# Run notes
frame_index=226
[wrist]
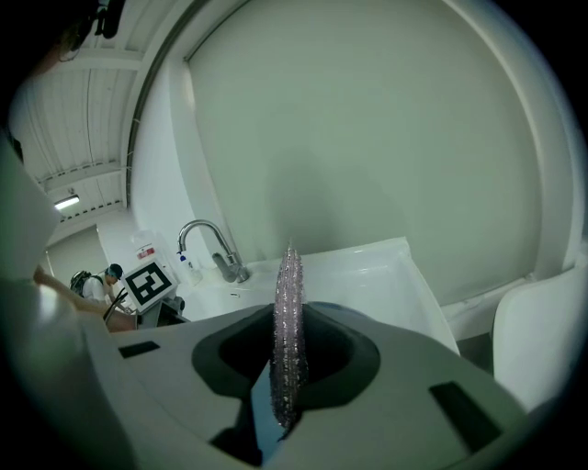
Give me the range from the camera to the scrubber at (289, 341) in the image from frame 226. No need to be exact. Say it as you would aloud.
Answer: eight centimetres
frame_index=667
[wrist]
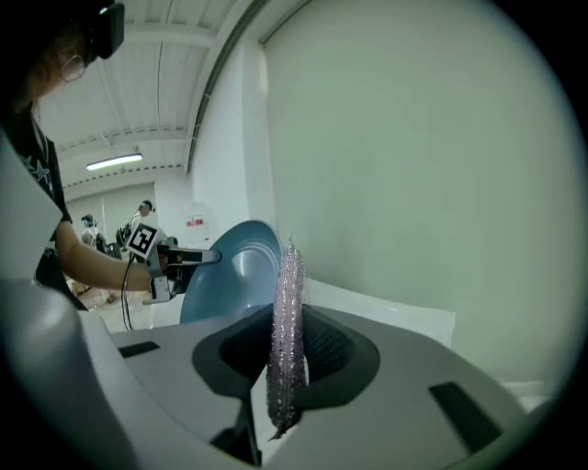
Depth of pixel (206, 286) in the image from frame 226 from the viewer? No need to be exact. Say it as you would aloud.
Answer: fifty-six centimetres
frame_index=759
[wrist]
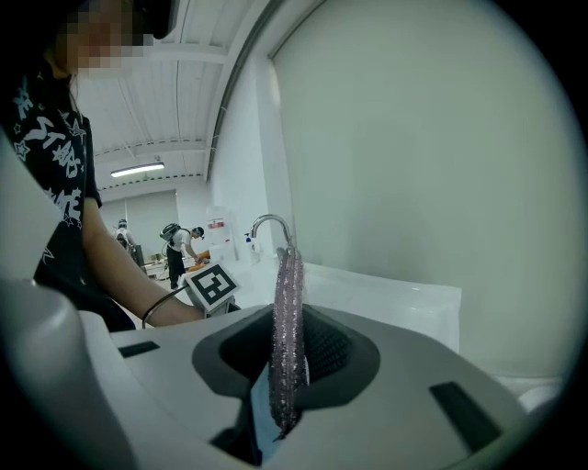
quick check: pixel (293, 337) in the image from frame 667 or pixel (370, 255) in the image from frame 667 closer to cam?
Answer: pixel (293, 337) in the image from frame 667
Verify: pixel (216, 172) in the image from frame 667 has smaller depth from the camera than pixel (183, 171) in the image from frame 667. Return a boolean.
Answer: true
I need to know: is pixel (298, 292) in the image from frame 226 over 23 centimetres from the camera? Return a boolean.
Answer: false
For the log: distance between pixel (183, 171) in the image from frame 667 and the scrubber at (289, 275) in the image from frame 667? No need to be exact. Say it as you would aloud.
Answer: four hundred sixty-nine centimetres
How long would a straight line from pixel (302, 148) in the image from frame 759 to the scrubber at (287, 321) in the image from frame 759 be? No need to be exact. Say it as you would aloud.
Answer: eighty centimetres
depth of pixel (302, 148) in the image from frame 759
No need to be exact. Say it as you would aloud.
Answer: sixty-seven centimetres
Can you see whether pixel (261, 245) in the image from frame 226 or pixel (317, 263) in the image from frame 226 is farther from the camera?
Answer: pixel (261, 245) in the image from frame 226
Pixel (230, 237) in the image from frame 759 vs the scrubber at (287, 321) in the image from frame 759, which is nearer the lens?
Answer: the scrubber at (287, 321) in the image from frame 759
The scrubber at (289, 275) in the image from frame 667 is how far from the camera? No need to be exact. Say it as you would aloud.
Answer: eleven centimetres
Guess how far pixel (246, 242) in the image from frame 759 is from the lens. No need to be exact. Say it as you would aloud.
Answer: eighty-five centimetres
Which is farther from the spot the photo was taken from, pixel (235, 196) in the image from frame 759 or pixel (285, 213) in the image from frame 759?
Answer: pixel (235, 196) in the image from frame 759
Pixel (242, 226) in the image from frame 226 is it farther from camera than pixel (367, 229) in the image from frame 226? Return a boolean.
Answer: true
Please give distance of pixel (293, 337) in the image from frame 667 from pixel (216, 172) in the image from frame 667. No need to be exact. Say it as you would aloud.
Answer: one hundred twenty-nine centimetres
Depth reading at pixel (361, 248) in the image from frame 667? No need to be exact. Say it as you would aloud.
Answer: forty-four centimetres
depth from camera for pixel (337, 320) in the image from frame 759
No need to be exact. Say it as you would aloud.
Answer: seven centimetres
